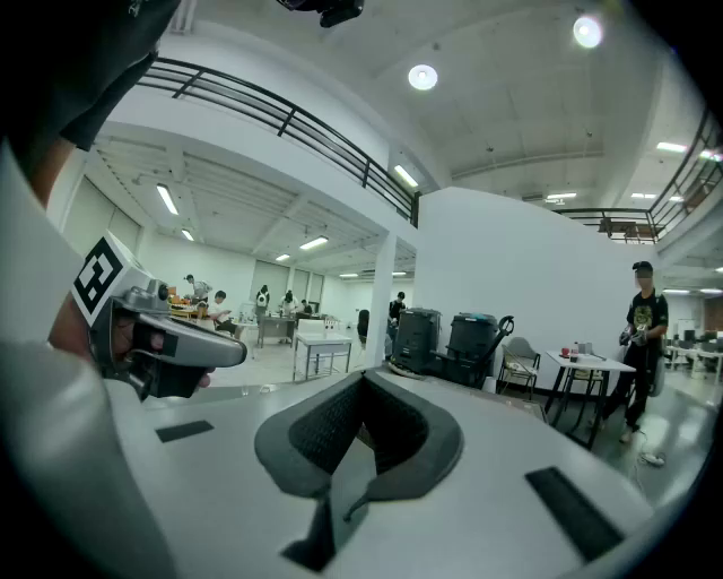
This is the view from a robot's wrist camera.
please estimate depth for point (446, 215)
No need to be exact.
10 ft
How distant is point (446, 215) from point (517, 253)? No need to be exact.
5 ft
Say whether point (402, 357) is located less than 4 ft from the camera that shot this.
no
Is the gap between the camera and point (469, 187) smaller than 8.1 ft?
no
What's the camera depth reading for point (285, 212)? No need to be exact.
9 ft
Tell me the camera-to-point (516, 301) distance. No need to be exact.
7 ft
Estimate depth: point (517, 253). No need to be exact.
7 ft
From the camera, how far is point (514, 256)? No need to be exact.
7 ft
